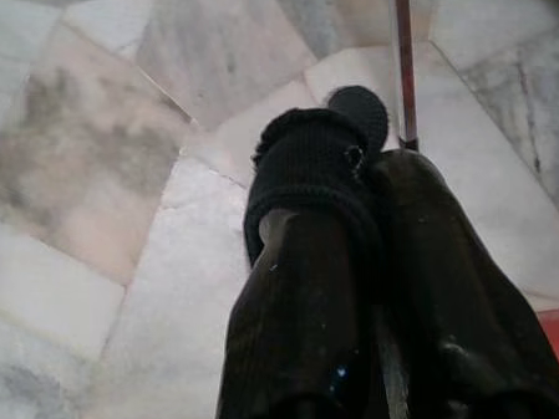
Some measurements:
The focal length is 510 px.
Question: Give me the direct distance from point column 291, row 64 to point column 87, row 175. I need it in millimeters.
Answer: roughly 394 millimeters

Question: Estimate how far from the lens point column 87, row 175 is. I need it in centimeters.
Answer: roughly 81.5 centimeters

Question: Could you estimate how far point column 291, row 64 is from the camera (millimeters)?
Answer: roughly 875 millimeters

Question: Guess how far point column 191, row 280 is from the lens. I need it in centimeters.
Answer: roughly 75.3 centimeters

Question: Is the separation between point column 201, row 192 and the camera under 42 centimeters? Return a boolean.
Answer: false

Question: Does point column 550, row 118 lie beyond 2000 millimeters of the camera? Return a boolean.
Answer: false

